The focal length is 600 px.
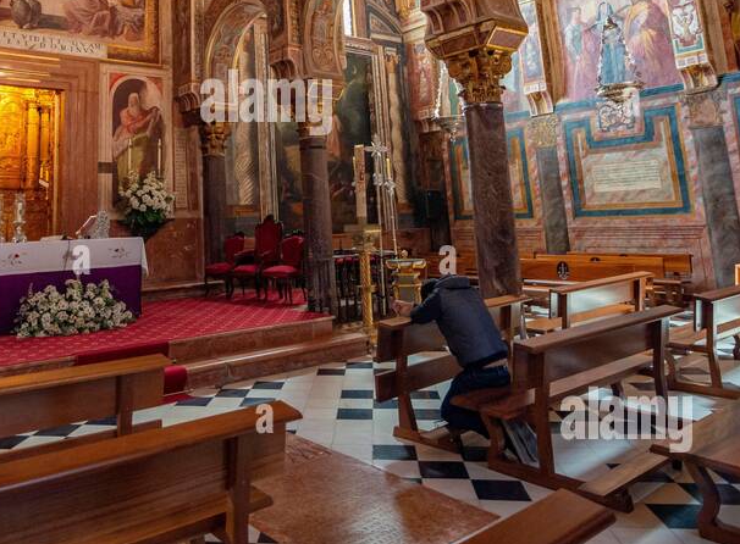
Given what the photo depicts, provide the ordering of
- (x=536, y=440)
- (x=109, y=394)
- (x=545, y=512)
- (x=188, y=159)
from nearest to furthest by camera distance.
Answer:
(x=545, y=512) < (x=109, y=394) < (x=536, y=440) < (x=188, y=159)

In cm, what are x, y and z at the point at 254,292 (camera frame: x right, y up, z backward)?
(-236, -33, -1190)

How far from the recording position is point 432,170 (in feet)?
57.4

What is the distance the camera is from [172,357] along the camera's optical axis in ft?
23.0

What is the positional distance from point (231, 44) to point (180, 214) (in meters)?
3.77

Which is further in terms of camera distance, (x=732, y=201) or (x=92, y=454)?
(x=732, y=201)

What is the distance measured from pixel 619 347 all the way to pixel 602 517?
3442 mm

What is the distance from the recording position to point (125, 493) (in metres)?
2.31

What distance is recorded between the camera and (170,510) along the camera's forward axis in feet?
8.17

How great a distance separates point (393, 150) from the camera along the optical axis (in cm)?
1688

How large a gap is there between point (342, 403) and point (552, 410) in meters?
1.96

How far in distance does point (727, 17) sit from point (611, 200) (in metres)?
4.15

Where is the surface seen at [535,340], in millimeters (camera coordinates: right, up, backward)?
(1004, -387, -4306)

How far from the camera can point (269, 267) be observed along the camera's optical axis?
423 inches

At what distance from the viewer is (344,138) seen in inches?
624

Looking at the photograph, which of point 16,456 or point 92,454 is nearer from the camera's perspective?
point 92,454

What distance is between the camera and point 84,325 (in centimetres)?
774

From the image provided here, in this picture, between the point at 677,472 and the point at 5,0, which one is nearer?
the point at 677,472

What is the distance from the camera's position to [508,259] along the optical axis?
787cm

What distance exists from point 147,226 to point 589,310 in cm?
764

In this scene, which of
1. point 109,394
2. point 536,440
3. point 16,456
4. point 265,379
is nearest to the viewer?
point 16,456

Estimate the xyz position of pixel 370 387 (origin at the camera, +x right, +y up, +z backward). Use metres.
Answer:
(-0.09, -1.18, -7.06)

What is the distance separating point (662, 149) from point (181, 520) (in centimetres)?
1318
